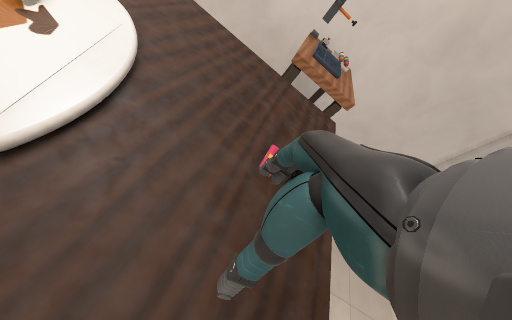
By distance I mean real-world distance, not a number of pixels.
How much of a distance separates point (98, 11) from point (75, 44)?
0.121 metres

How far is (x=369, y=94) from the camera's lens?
1960 millimetres

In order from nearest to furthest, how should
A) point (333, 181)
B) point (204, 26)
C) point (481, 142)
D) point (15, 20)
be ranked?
point (333, 181) → point (15, 20) → point (204, 26) → point (481, 142)

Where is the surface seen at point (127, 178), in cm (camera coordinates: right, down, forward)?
(-18.4, 2.7, 27.1)

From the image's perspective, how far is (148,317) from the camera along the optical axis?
0.695 ft

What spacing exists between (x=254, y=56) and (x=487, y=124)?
2.479 m

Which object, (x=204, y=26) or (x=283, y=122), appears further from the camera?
(x=204, y=26)

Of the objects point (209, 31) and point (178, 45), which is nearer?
point (178, 45)

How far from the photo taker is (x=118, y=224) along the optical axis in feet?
0.785

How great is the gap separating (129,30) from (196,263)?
1.537 ft

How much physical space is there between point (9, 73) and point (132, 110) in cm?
13.4

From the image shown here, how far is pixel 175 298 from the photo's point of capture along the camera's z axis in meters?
0.233

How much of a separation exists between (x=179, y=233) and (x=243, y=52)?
0.633 m

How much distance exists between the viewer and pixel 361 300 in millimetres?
1363

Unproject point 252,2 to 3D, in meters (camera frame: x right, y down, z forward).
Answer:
(-0.033, -1.473, 1.769)

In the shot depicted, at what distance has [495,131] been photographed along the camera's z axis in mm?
1824

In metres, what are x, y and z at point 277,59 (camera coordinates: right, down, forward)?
(0.230, -1.073, 2.020)

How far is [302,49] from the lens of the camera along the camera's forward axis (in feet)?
3.223

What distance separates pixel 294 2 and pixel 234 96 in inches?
68.35

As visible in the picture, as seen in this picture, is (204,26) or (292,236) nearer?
(292,236)

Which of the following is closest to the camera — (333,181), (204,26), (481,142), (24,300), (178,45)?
(333,181)

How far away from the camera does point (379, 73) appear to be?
5.957 ft

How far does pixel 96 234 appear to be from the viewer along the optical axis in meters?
0.224
